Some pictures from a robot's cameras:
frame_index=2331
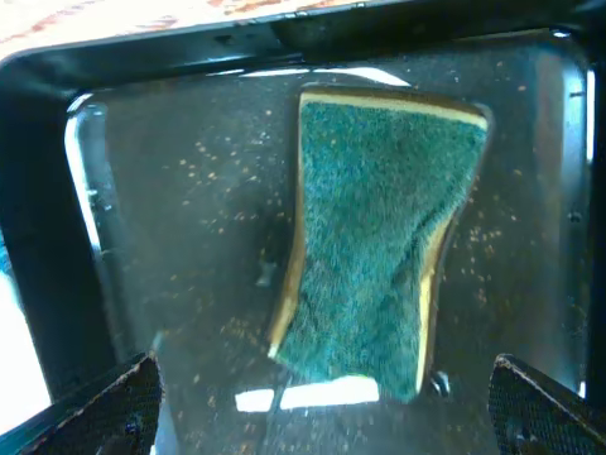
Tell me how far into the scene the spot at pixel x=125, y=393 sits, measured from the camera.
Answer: Maybe 3.2 in.
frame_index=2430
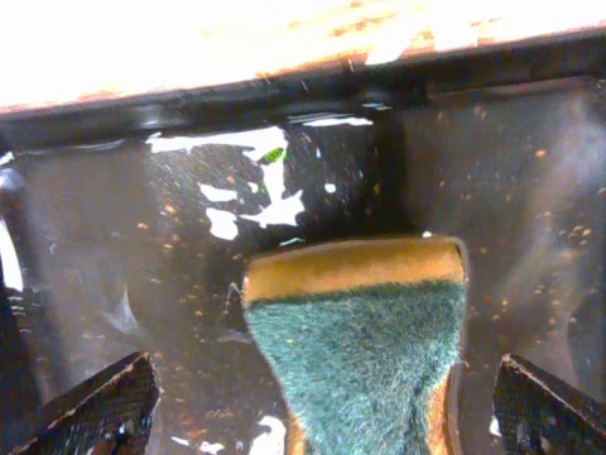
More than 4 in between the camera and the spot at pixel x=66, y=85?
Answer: yes
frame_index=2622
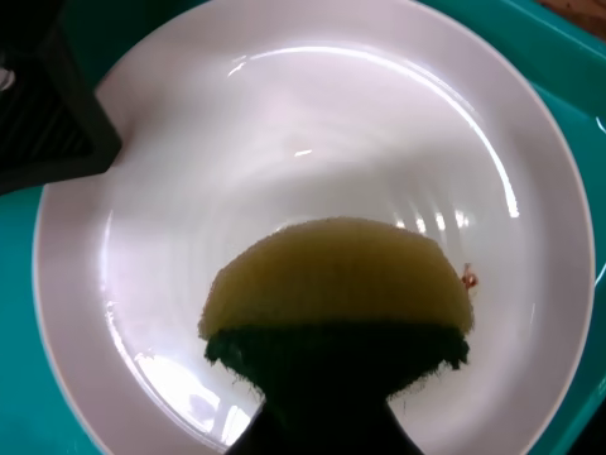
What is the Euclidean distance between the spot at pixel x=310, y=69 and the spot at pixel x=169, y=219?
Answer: Just about 3.1 in.
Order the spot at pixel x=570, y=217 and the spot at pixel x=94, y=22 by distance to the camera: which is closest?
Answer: The nearer one is the spot at pixel x=570, y=217.
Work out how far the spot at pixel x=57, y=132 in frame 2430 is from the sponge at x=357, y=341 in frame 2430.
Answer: 3.8 in or so.
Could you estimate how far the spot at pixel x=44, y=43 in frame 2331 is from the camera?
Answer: The depth is 5.9 in.
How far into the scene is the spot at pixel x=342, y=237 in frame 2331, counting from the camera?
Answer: It's about 4.9 in away.
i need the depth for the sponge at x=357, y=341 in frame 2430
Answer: I'd estimate 3.9 in.
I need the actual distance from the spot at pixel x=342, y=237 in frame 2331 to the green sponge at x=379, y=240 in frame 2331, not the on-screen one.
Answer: ~0.4 in
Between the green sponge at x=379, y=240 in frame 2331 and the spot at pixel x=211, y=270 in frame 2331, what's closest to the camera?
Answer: The green sponge at x=379, y=240 in frame 2331, by the look of it.
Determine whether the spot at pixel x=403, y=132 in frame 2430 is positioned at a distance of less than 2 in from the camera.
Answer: no
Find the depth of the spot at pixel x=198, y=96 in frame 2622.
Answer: Approximately 6.3 in.
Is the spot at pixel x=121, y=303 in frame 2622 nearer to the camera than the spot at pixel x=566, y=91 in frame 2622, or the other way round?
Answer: Looks like the spot at pixel x=566, y=91 in frame 2622.
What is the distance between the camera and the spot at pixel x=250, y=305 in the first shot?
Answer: I'd say 6.3 in.
